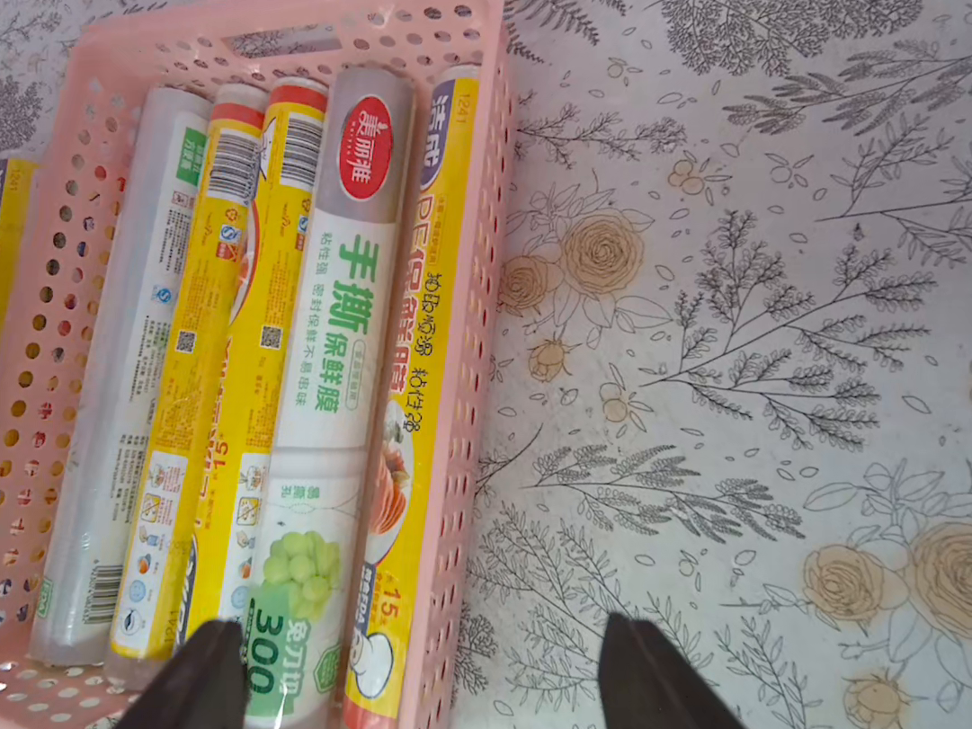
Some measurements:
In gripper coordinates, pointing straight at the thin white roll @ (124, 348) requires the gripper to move down.
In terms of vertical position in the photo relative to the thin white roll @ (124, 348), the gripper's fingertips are further down.
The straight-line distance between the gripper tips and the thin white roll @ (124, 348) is 298 mm.
